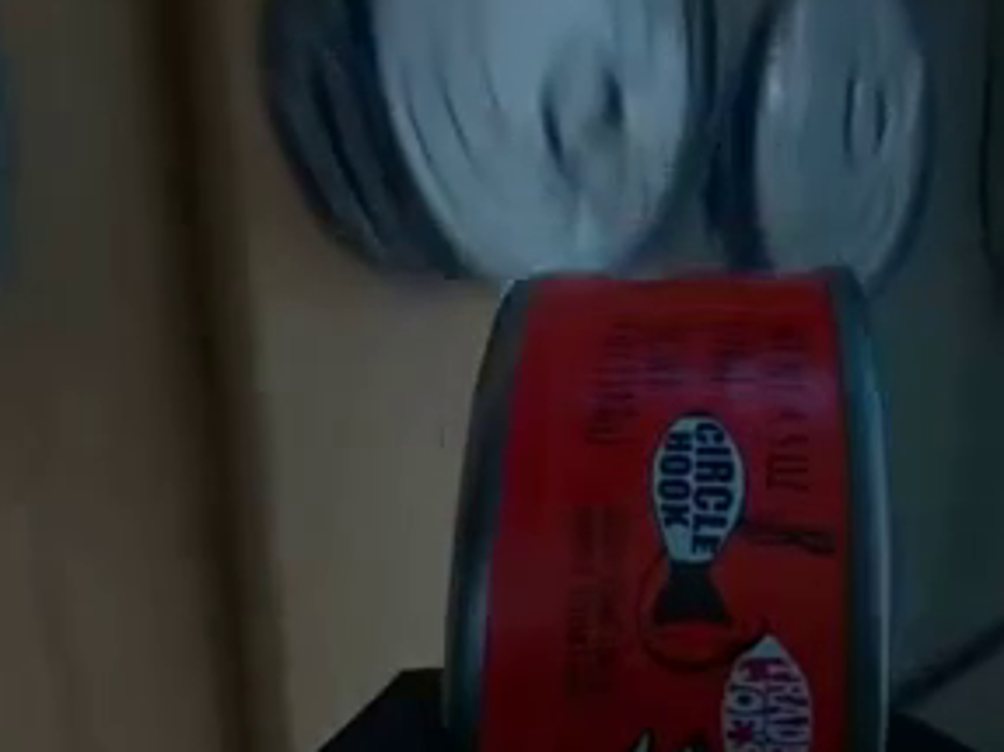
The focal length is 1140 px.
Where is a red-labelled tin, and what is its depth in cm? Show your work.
Location: (666, 638)
Edges: (449, 683), (883, 683)
Size in pixels = 883 - 449 = 434 px
True size ~ 3.1 cm
Distance = focal length * true size / size in pixels = 1140 * 3.1 / 434 = 8.1 cm
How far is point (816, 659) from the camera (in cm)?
8.1
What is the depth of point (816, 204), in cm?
26.2
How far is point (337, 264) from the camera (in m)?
0.21
